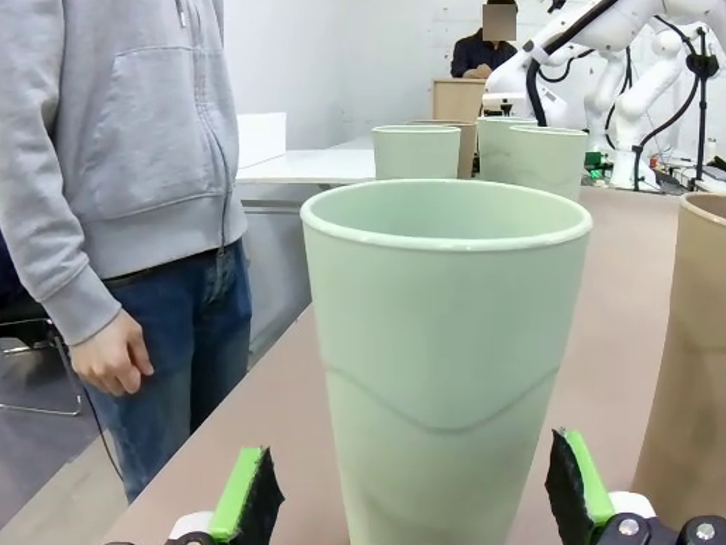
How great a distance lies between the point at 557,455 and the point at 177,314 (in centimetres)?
62.0

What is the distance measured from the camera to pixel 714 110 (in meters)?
2.977

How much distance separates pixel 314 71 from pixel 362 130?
0.884m

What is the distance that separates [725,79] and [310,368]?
12.971ft

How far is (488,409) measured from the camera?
0.137 m

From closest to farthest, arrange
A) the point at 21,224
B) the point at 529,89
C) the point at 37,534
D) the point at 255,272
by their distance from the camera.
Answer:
the point at 21,224, the point at 529,89, the point at 37,534, the point at 255,272

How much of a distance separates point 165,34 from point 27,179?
245 millimetres

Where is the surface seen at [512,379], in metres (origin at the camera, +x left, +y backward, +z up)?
(-0.041, -0.135, -0.029)

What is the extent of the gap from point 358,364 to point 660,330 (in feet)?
1.261

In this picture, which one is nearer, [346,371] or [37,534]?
[346,371]

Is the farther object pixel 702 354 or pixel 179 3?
pixel 179 3

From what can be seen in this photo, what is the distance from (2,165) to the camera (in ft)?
1.417

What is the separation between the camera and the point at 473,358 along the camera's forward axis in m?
0.130

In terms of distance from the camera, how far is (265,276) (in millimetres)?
2358

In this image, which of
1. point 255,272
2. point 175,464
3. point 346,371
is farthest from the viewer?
point 255,272

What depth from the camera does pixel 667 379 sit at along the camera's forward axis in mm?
191

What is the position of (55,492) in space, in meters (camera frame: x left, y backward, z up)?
(1.005, -1.345, -0.702)

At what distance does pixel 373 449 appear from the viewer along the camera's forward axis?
153mm

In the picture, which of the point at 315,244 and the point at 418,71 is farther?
the point at 418,71

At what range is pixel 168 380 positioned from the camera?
68.2 cm

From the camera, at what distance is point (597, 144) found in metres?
2.530

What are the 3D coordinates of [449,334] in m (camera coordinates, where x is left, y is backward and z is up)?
(-0.022, -0.128, -0.016)

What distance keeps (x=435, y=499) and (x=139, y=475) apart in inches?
29.21
